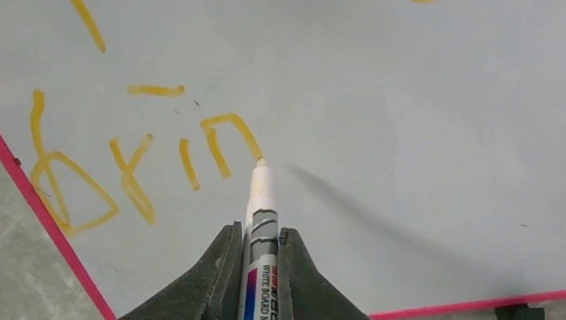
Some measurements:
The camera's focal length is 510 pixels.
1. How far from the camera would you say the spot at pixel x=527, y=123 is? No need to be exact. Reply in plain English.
Relative to the camera, the spot at pixel x=527, y=123 sits at a depth of 20 cm.
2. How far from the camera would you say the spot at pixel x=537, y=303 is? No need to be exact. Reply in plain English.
Relative to the camera, the spot at pixel x=537, y=303 sits at a depth of 27 cm.
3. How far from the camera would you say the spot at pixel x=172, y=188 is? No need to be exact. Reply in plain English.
Relative to the camera, the spot at pixel x=172, y=188 sits at a depth of 22 cm.
